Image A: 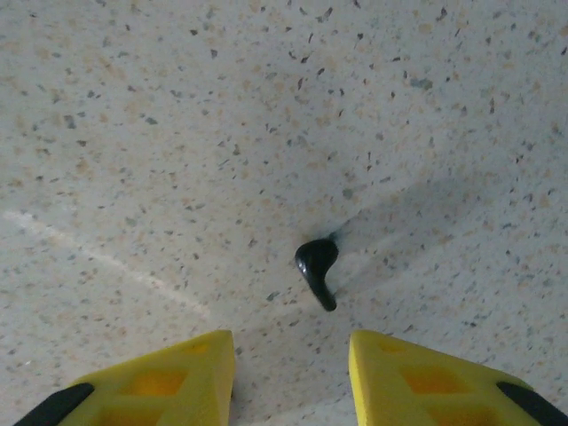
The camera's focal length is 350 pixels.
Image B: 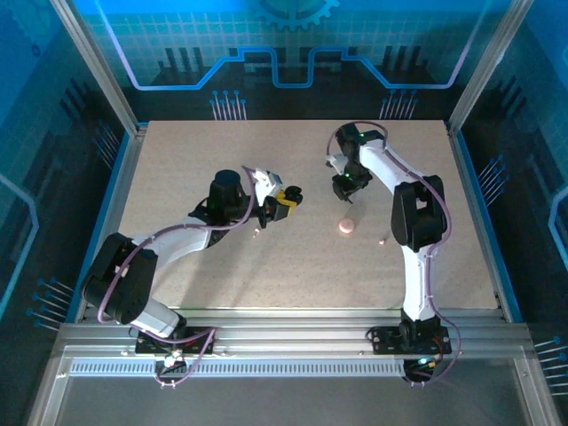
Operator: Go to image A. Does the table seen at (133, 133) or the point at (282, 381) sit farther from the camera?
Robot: The point at (282, 381).
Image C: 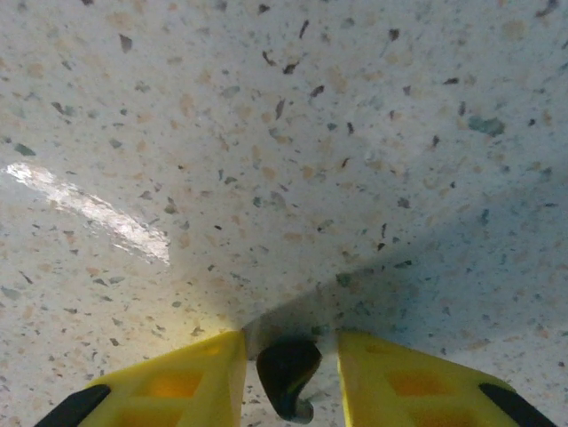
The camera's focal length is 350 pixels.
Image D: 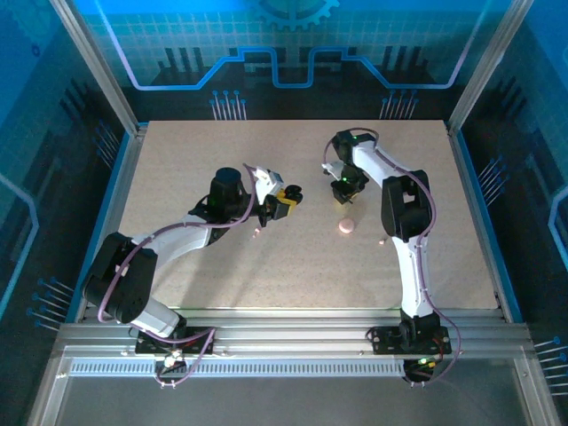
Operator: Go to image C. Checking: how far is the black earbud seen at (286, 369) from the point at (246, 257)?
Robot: ~2.8 centimetres.
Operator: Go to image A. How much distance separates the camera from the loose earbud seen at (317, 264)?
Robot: ~12.5 centimetres.
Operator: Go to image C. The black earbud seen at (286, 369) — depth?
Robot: ~8.2 centimetres.
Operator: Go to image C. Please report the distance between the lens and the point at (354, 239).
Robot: ~7.9 centimetres.
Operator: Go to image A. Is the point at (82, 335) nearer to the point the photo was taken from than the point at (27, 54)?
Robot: Nope.
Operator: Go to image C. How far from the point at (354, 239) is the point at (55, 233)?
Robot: ~6.8 centimetres.
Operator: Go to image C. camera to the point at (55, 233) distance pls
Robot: ~7.8 centimetres.
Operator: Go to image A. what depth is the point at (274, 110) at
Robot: ~11.8 centimetres.
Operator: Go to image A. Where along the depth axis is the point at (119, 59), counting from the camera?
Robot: ~11.2 centimetres.
